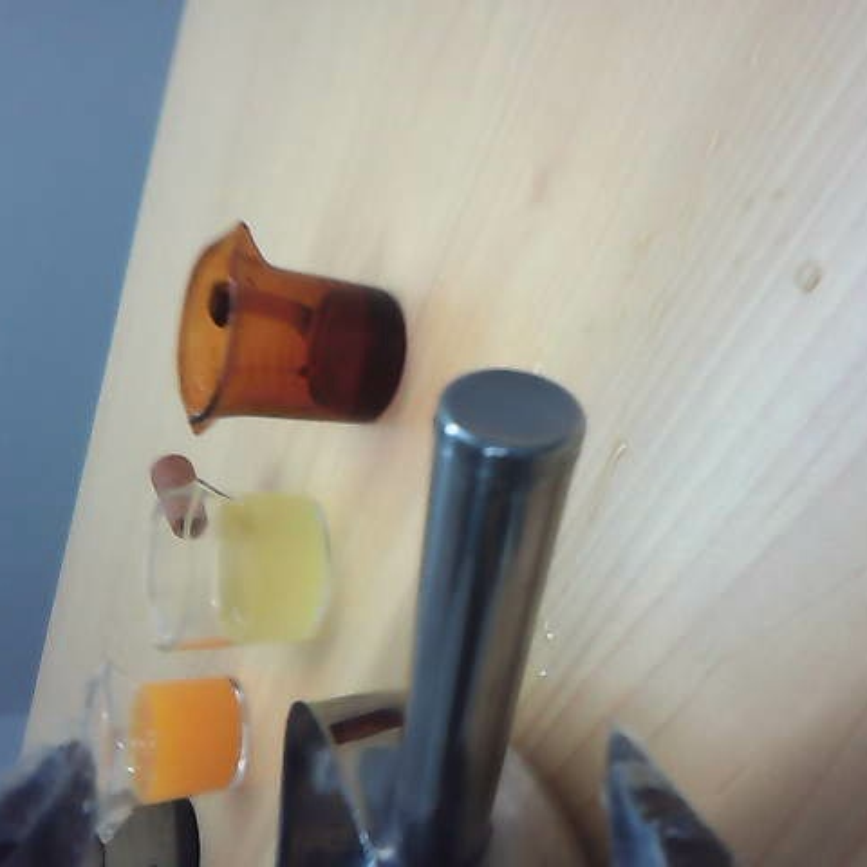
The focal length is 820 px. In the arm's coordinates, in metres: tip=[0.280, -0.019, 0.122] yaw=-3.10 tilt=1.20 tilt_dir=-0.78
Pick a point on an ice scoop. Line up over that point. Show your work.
Ice scoop: at (463, 596)
Spot straight below the gripper: (844, 711)
Offset right in the picture ≈ -0.001 m
Offset up in the picture ≈ 0.018 m
Picture right, in the arm's axes = (cos(yaw), sin(yaw)) = (cos(-3.10), sin(-3.10)) = (-0.999, -0.042)
Picture up, in the arm's axes = (-sin(yaw), cos(yaw)) = (0.042, -0.999)
Move = offset right × picture right + offset up × picture up = -0.001 × (-0.999, -0.042) + 0.018 × (0.042, -0.999) = (0.002, -0.018) m
New position = tip + move = (0.280, -0.019) + (0.002, -0.018) = (0.282, -0.037) m
Length of the move = √(0.002² + (-0.018)²) = 0.018 m
Already lined up (within 0.02 m)? 0.018 < 0.02, so yes
